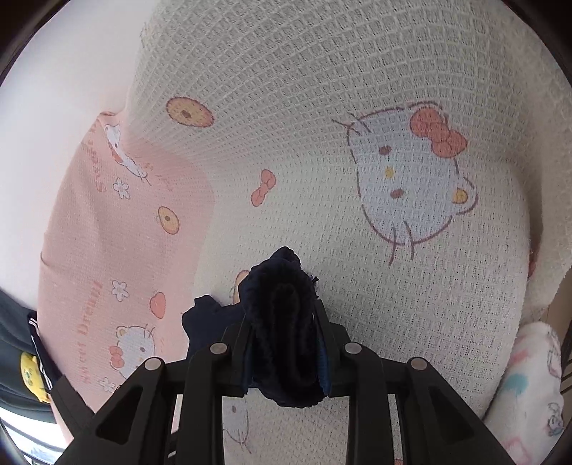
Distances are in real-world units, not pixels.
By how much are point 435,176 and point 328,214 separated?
0.107 metres

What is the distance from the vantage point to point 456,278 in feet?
0.389

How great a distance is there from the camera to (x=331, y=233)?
205 mm

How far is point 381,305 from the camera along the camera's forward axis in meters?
0.153

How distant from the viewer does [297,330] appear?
9.6 centimetres

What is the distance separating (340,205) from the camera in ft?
0.669

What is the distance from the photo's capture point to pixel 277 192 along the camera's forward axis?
0.272 metres

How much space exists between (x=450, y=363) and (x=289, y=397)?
0.350ft

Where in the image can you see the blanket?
[358,107]

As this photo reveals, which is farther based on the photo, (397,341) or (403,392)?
(397,341)

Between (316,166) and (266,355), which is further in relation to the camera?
(316,166)

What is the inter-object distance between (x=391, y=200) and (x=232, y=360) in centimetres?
16.4

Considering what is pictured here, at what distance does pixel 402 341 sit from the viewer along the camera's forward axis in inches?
5.19

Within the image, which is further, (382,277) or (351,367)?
(382,277)

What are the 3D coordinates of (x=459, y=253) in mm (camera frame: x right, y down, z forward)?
(121, 4, 121)

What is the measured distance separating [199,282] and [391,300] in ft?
1.050

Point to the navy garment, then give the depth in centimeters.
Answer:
[279,308], 9.9 centimeters

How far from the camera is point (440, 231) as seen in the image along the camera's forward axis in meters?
0.134

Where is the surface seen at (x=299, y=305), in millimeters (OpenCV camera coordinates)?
(6, 26, 100)
